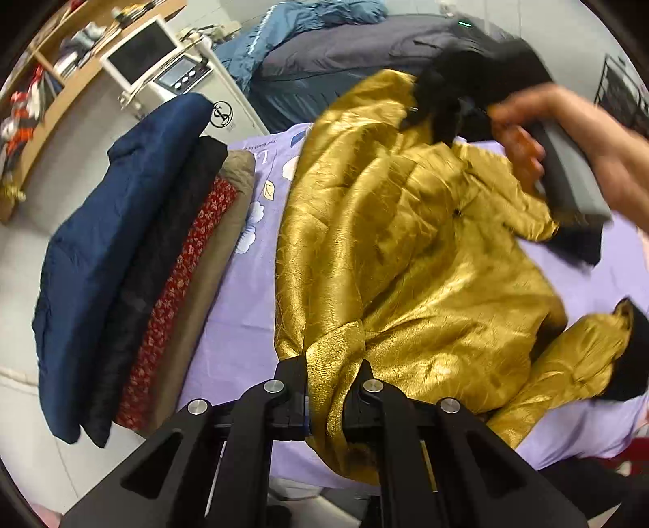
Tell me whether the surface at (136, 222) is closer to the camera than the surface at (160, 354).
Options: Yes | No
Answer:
Yes
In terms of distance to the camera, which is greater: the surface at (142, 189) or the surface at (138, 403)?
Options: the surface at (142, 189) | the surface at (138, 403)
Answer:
the surface at (138, 403)
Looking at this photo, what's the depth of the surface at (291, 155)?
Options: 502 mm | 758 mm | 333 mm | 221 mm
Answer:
502 mm
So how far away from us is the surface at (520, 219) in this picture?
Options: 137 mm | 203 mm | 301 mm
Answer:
301 mm
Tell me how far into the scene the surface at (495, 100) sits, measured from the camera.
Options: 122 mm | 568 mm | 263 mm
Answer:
122 mm
